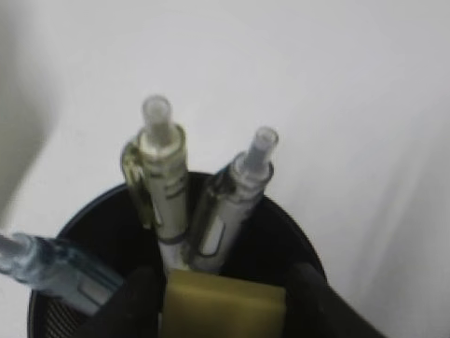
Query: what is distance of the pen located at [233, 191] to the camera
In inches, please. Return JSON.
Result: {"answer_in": 4.0}
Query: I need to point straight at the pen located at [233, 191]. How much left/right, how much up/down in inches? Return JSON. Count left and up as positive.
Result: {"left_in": -0.1, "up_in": 1.4}
